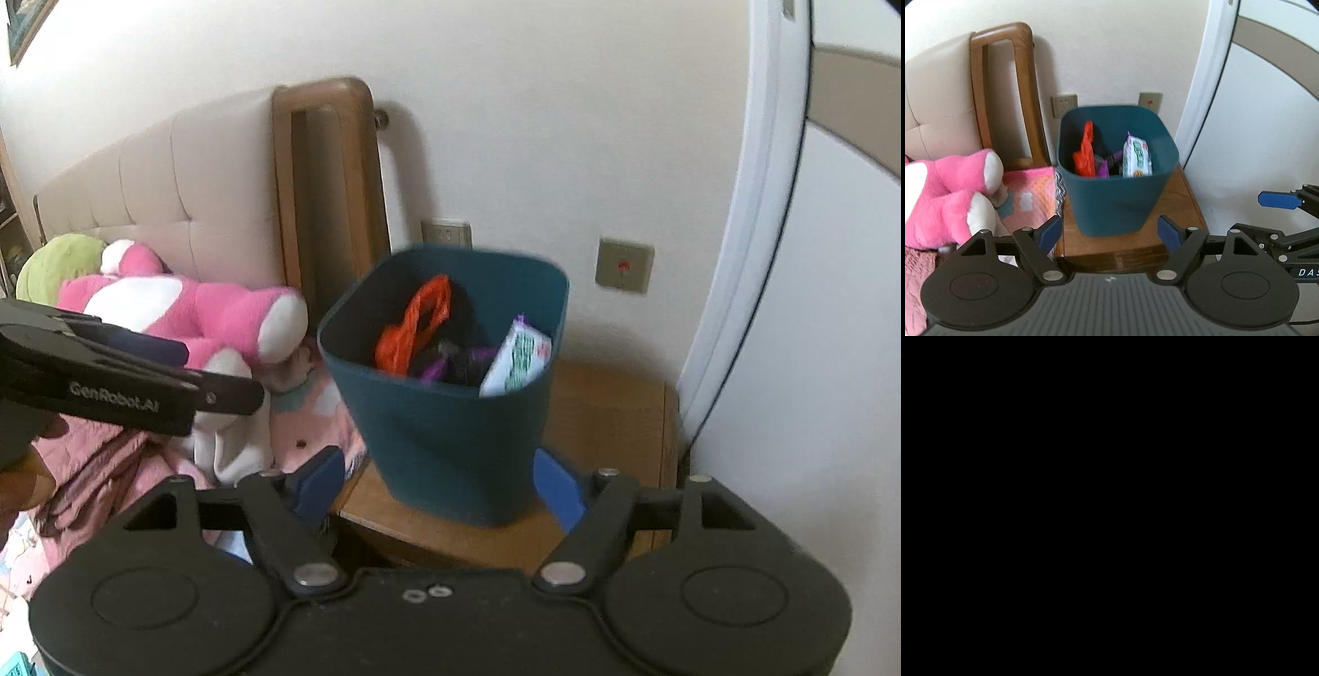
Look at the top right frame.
how far is the pink blanket at pixel [1029, 196] from the white door at pixel [1254, 129] in real life
[m] Number only.
0.685
Identify whichever of pixel [1090, 17] and the pink blanket at pixel [1029, 196] lies farther from the camera.
pink blanket at pixel [1029, 196]
Please compute the straight-line distance between the dark teal trash bin at pixel [1112, 204] and the orange plastic bag at pixel [1085, 155]. [m] Number only.
0.122
Nearer to camera: the orange plastic bag at pixel [1085, 155], or the wooden nightstand at pixel [1179, 207]?
orange plastic bag
What's the 3D distance the wooden nightstand at pixel [1179, 207] to pixel [1239, 241], in m? Number only.
0.555
What is the direct line distance between pixel [1209, 218] and pixel [1090, 17], in m? Number only.
0.773
Is the white door at pixel [1254, 129] more than 0.7 meters from where the picture was taken? (yes/no)
no
Which lies at a shorter distance from the camera: pixel [1239, 241] or the dark teal trash bin at pixel [1112, 204]?
pixel [1239, 241]
